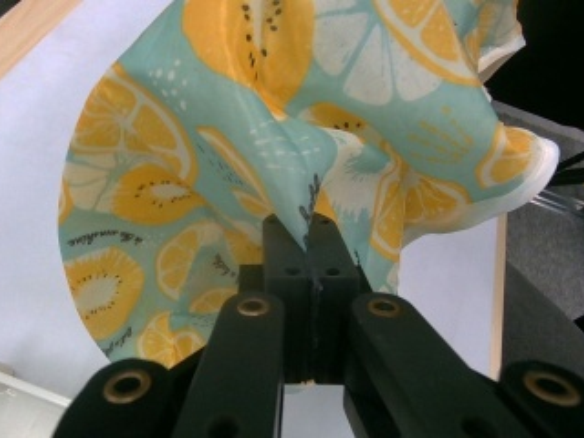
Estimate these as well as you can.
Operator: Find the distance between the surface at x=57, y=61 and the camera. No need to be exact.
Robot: The surface at x=57, y=61 sits about 0.37 metres away.
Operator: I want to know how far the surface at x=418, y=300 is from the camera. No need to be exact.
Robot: 0.36 metres or so.
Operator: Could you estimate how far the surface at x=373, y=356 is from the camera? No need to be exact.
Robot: Approximately 0.06 metres.
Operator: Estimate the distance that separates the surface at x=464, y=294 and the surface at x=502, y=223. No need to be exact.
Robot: Best guess: 0.10 metres.
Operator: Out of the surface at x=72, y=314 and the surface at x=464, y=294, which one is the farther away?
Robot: The surface at x=464, y=294, I'd say.
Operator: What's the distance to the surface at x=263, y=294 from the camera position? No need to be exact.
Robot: The surface at x=263, y=294 sits about 0.08 metres away.
